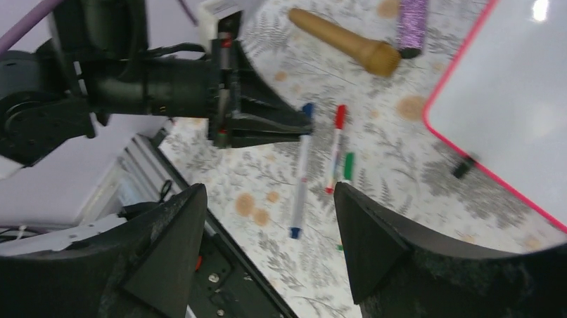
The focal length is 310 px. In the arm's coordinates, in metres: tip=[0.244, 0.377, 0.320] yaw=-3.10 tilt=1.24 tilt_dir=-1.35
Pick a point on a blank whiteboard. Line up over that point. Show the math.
Blank whiteboard: pixel (495, 111)
Going straight down, the gripper lands at: (379, 229)
Offset right in the picture ~ 0.145 m
Offset up in the picture ~ 0.115 m
Picture right, in the arm's axes = (cos(yaw), sin(yaw)) = (cos(-3.10), sin(-3.10)) = (-0.999, -0.042)
Picture up, in the arm's axes = (-sin(yaw), cos(yaw)) = (0.042, -0.999)
Move = offset right * picture right + offset up * picture up = 0.145 * (-0.999, -0.042) + 0.115 * (0.042, -0.999) = (-0.140, -0.121) m
New position = tip + move = (0.244, 0.377) + (-0.140, -0.121) = (0.104, 0.256) m
Distance to move = sqrt((-0.140)**2 + (-0.121)**2) = 0.185 m
Lined up before the move (within 0.02 m)? 0.185 >= 0.02, so no
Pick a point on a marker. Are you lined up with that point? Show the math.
Marker: pixel (340, 116)
Going straight down, the gripper lands at: (379, 229)
Offset right in the picture ~ -0.039 m
Offset up in the picture ~ 0.174 m
Picture right, in the arm's axes = (cos(yaw), sin(yaw)) = (cos(-3.10), sin(-3.10)) = (-0.999, -0.042)
Picture up, in the arm's axes = (-sin(yaw), cos(yaw)) = (0.042, -0.999)
Move = offset right * picture right + offset up * picture up = -0.039 * (-0.999, -0.042) + 0.174 * (0.042, -0.999) = (0.046, -0.172) m
New position = tip + move = (0.244, 0.377) + (0.046, -0.172) = (0.290, 0.205) m
Distance to move = sqrt(0.046**2 + (-0.172)**2) = 0.178 m
Lined up (within 0.02 m)? 0.178 >= 0.02, so no
